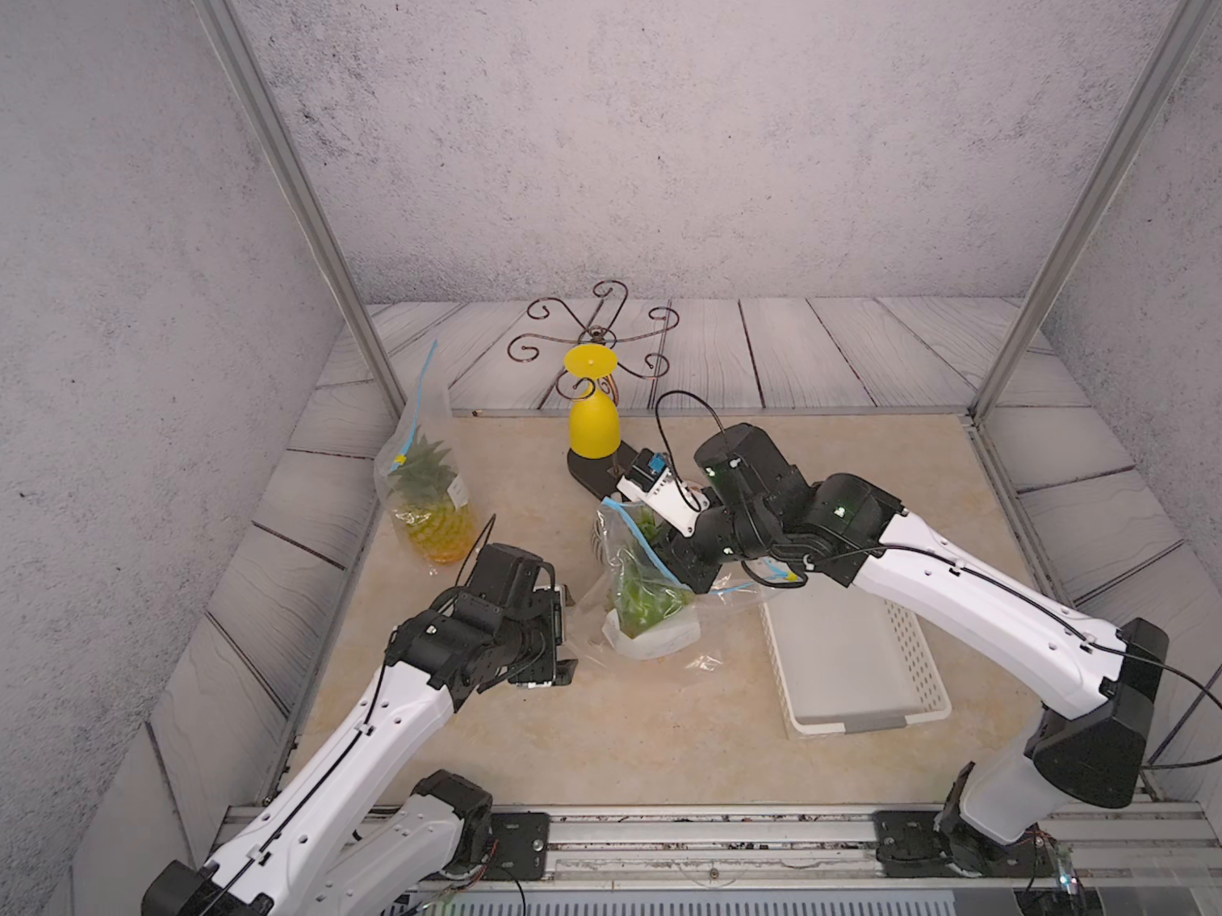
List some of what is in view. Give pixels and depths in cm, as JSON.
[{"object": "aluminium mounting rail", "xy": [534, 851], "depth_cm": 74.0}, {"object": "white perforated plastic basket", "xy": [843, 661], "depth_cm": 87.8}, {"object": "copper wire glass stand", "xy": [600, 466], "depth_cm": 111.8}, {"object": "yellow plastic wine glass", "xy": [594, 419], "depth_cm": 91.9}]
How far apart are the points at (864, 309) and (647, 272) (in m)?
0.398
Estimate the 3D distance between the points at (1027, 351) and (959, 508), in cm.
32.0
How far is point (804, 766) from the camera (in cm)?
81.2
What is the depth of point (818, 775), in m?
0.808
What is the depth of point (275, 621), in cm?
86.3
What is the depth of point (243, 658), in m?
0.798
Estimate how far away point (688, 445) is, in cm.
118.9
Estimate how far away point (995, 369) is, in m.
1.175
